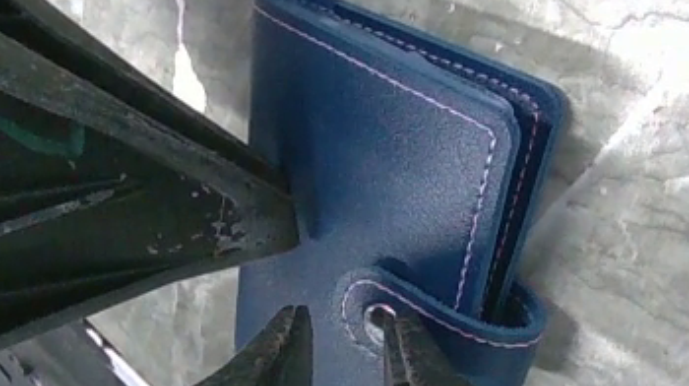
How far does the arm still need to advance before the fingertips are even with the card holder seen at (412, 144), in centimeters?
1.8 cm

